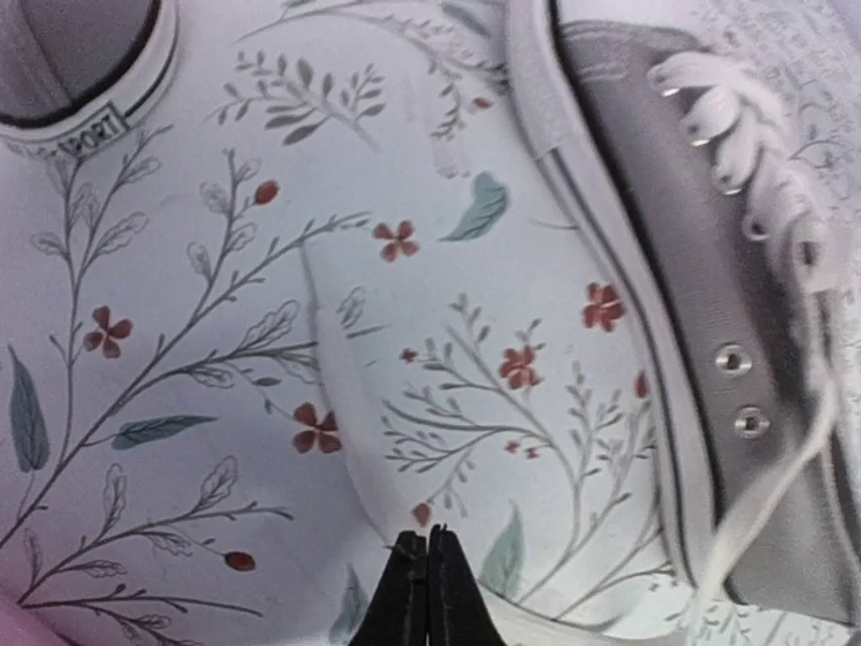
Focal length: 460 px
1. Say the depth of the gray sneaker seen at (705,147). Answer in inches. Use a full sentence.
The gray sneaker seen at (705,147) appears at a camera distance of 4.0 inches.
